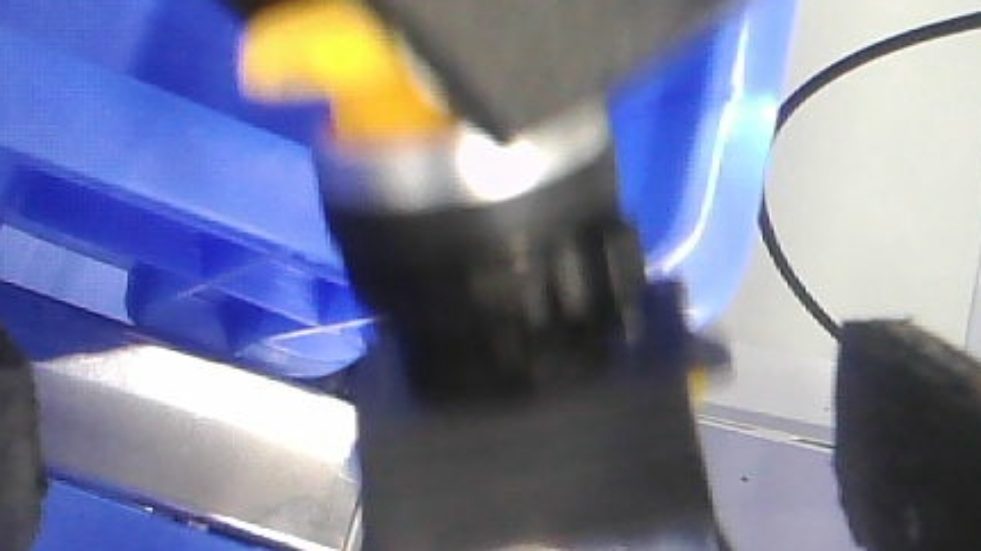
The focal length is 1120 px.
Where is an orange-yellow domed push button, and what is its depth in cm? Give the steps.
Pixel: (310, 46)
Opposite edges: (276, 5), (374, 140)
Apparent size = √((374 − 276)² + (140 − 5)²) = 167 px
Physical size ≈ 1.6 cm
Depth = focal length × physical size ÷ apparent size = 1120 × 1.6 ÷ 167 = 10.7 cm
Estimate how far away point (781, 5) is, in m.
0.212
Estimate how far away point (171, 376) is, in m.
0.311
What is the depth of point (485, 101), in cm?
9.9
